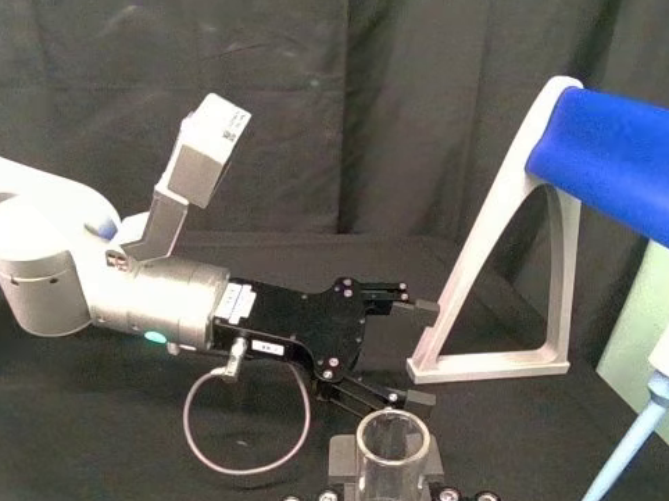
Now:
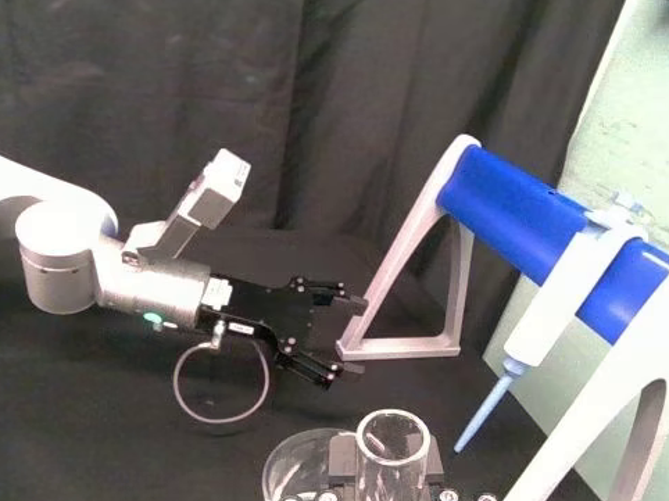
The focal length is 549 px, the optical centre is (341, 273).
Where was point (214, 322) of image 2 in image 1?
[232, 341]
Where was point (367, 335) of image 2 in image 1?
[444, 350]
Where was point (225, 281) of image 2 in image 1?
[248, 286]
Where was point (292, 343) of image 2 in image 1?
[334, 365]
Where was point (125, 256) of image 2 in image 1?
[109, 256]
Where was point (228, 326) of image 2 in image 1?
[250, 346]
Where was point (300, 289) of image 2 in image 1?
[347, 294]
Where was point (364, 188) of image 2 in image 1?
[438, 179]
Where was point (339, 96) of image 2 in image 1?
[401, 73]
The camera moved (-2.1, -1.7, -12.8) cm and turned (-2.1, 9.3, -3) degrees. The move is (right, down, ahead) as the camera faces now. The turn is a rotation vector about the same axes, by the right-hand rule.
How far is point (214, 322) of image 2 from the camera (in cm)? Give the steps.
Same point in image 1: (232, 341)
Lens distortion: small
Without the rotation = (232, 341) rotated by (2.1, -9.3, 3) degrees = (133, 315)
Shift in x = 133 - 214 = -81 px
Pixels from centre = 133 - 341 = -208 px
Depth = (focal length × move right - pixels from centre × move ahead) / shift = (549 × (-2.1) - (-208) × (-12.8)) / (-81) = (-1152.9 - 2662.4) / (-81) = -3815.3 / (-81) = 47.1 cm
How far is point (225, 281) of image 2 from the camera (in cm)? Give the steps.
Same point in image 1: (248, 286)
Lens distortion: small
Without the rotation = (248, 286) rotated by (2.1, -9.3, 3) degrees = (153, 258)
Shift in x = 153 - 225 = -72 px
Pixels from centre = 153 - 341 = -188 px
Depth = (focal length × move right - pixels from centre × move ahead) / shift = (549 × (-2.1) - (-188) × (-12.8)) / (-72) = (-1152.9 - 2406.4) / (-72) = -3559.3 / (-72) = 49.4 cm
